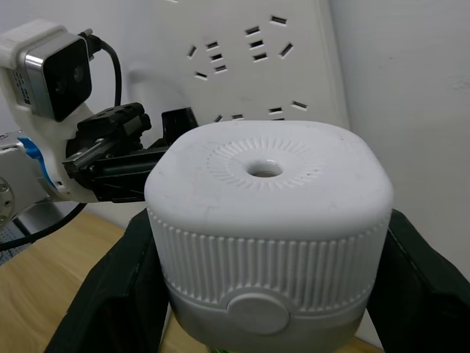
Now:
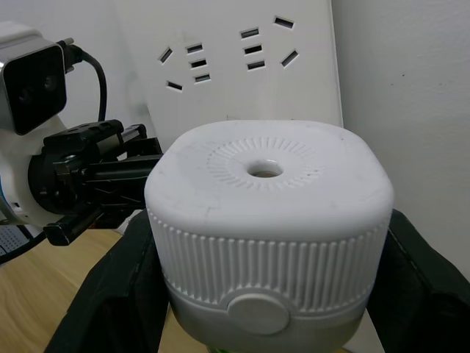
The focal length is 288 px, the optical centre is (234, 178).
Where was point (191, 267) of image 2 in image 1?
on the gripper
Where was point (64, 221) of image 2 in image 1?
moved
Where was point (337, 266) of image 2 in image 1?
on the gripper
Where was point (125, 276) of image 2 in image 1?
on the gripper
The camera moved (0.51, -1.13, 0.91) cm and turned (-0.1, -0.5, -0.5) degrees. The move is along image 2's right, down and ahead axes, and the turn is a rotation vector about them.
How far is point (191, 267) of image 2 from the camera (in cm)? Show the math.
Match in image 1: it moves with the camera, so can't triangulate
Depth ≈ 6.1 cm
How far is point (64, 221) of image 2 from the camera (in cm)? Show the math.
Match in image 1: it moved, so can't triangulate
Depth ≈ 13.2 cm
